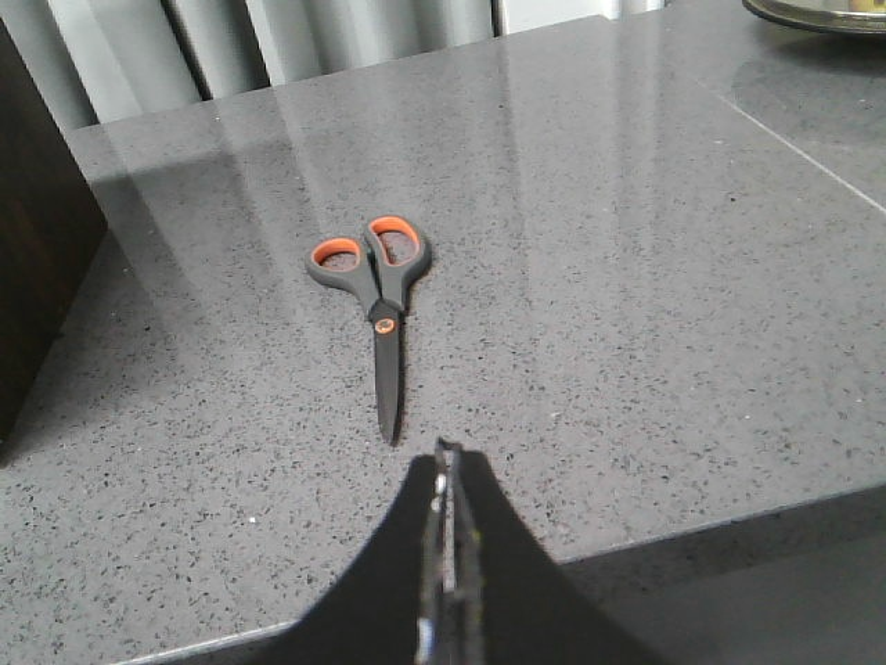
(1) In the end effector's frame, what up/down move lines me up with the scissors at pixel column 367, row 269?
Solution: down: 4.8 cm
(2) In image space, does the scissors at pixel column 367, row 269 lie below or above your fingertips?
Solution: above
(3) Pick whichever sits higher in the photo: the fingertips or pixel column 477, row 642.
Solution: the fingertips
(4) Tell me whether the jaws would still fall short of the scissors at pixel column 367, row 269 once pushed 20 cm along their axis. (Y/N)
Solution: Y
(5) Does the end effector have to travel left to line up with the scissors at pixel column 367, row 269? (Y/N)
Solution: Y
